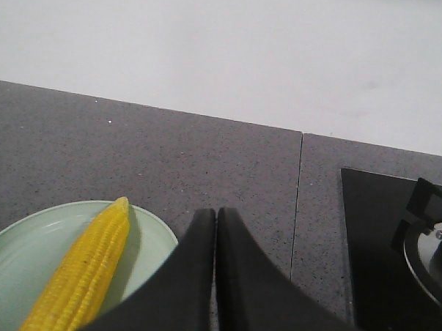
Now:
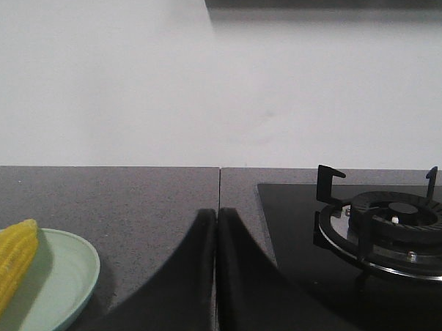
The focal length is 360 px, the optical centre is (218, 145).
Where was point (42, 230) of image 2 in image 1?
[133, 207]
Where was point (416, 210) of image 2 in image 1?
out of view
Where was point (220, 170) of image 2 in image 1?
[302, 137]
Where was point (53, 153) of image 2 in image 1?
[140, 92]
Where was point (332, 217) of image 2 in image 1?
[420, 235]
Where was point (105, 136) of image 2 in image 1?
[190, 84]
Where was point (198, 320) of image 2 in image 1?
on the gripper
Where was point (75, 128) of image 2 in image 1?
[163, 72]
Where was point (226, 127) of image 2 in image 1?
[318, 93]
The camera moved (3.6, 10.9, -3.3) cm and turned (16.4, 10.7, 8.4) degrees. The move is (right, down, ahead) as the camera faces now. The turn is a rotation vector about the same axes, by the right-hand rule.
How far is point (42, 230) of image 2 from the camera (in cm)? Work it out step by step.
In image 1: (133, 207)
Lens distortion: small
Corrected for the turn = (133, 207) rotated by (-16.4, -10.7, -8.4) degrees = (64, 350)
Shift in y = 350 - 230 = 120 px
Pixels from centre = 350 - 145 = 205 px
Depth = (focal length · move down - pixels from centre · move ahead) / shift = (360 · 10.9 - 205 · (-3.3)) / 120 = (3924 - (-676.5)) / 120 = 4600.5 / 120 = 38.3 cm
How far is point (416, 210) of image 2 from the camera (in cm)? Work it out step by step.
In image 1: out of view, so can't triangulate
Estimated depth ≈ 40.6 cm
